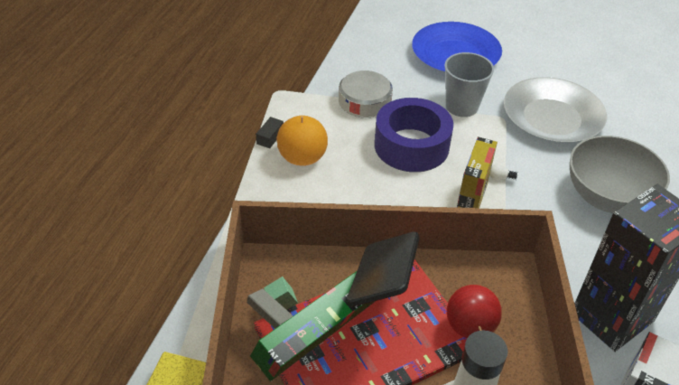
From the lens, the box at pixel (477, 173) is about 0.95 m away.
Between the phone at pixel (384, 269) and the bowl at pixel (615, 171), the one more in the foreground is the phone.
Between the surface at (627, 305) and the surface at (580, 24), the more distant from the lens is the surface at (580, 24).
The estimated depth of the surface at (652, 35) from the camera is 1.34 m.
